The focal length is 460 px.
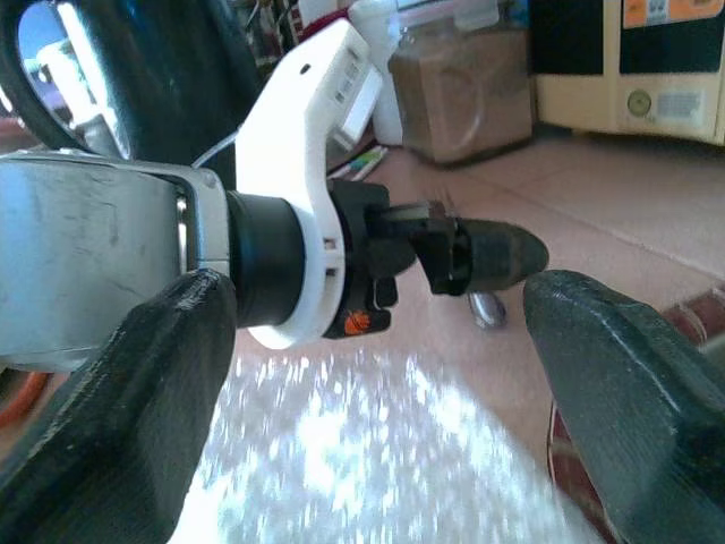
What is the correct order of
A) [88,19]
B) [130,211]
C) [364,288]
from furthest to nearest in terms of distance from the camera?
[88,19] → [364,288] → [130,211]

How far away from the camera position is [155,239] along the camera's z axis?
0.392ft

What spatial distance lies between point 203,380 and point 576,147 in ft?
1.426

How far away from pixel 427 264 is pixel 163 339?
132 mm

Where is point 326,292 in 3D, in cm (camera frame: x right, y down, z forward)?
(-1.1, 0.9, 14.9)

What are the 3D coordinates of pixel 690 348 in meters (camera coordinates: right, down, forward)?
(0.047, 0.012, 0.065)

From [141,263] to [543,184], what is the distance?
0.338m

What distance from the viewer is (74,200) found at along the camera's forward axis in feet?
0.343

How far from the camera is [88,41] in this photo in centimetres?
39.7

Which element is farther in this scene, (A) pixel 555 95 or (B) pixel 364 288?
(A) pixel 555 95

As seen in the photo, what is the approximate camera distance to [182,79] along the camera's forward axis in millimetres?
400

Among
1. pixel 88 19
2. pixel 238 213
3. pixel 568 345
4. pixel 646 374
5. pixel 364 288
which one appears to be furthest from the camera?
pixel 88 19

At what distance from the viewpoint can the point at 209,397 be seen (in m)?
0.083

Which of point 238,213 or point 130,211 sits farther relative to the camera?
point 238,213

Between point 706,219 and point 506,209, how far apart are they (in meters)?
0.126

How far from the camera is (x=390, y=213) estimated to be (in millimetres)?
164

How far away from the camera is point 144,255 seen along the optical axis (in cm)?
11.7

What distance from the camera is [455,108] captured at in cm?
41.8

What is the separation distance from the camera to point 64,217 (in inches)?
4.07

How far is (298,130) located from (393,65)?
35.3 centimetres

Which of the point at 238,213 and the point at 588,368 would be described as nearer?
the point at 588,368

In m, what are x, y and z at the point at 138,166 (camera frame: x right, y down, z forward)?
(-0.059, -0.026, 0.120)
